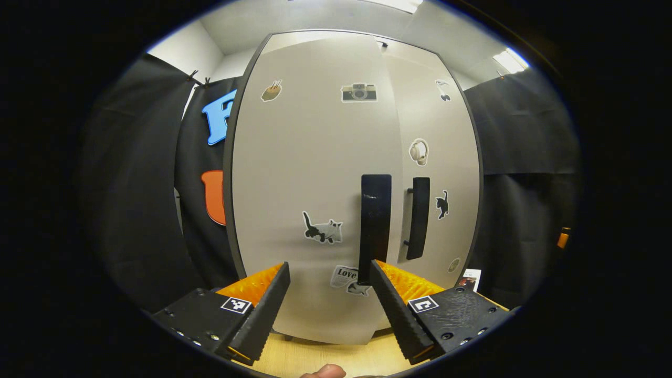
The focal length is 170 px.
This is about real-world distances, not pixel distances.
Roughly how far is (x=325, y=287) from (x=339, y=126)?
0.754 ft

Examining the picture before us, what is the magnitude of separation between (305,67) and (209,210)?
79.7 cm

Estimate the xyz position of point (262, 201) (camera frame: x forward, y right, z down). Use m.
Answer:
(0.188, -0.085, 0.014)

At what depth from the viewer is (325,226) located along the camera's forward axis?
0.185 m

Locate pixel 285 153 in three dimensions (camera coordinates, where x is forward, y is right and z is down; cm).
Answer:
(18.5, -5.6, -5.1)

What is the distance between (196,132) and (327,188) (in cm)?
89.9

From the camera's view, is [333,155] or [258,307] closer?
[258,307]

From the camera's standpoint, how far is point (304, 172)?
0.606 ft

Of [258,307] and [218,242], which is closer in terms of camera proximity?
[258,307]

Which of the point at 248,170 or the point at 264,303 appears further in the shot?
the point at 248,170

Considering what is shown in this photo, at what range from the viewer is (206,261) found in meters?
0.638

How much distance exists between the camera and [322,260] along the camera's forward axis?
18.7cm

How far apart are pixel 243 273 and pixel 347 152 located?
0.238 metres

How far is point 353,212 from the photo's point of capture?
0.183 m

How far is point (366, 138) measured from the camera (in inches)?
7.06

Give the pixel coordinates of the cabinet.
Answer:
(357, 173)

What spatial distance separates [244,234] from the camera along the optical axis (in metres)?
0.190

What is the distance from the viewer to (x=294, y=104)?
0.182 m
